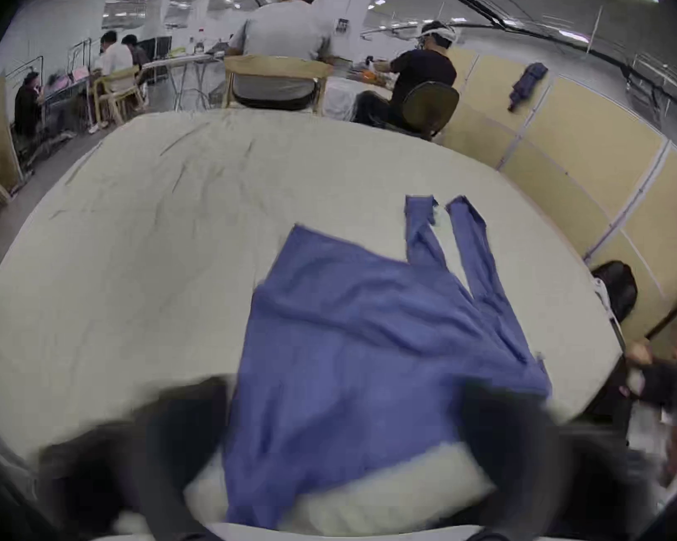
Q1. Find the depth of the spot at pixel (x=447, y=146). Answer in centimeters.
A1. 206.4

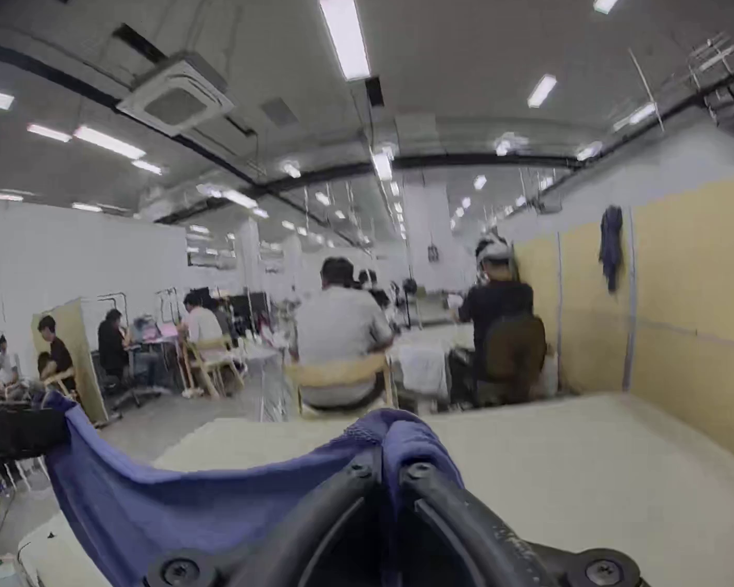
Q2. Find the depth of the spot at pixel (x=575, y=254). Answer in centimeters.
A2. 189.6

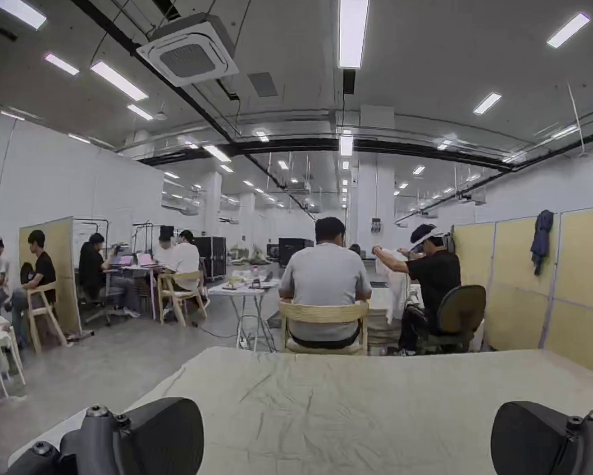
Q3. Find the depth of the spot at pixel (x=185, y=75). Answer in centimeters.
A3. 291.9

